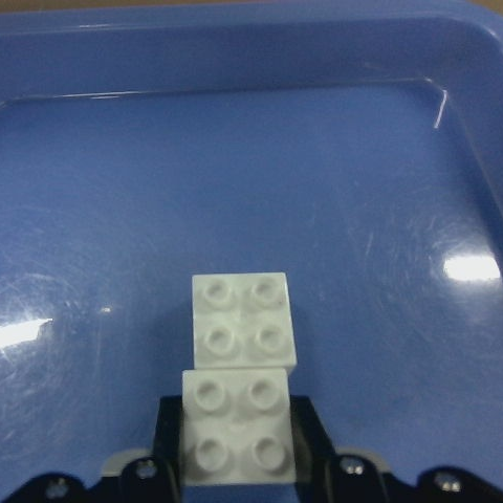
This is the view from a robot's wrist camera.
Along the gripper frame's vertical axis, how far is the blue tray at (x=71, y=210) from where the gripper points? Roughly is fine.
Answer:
7 centimeters up.
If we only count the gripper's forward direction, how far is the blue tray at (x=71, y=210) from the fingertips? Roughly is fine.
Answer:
Roughly 5 centimeters.
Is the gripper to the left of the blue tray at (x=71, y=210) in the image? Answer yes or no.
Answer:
No.
